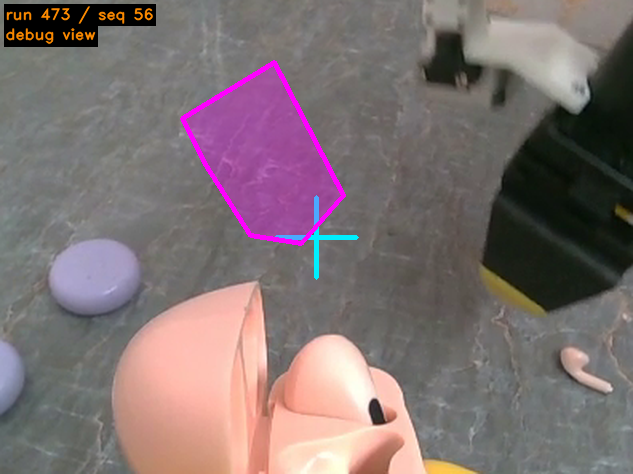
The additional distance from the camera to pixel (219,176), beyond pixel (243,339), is 369 mm.
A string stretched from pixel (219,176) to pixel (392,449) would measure 379 mm.
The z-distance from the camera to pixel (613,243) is 240 mm.
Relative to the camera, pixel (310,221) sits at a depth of 418 mm.
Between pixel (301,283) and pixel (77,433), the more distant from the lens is pixel (301,283).
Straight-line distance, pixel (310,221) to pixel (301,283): 55 mm.
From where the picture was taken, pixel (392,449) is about 81 mm away.
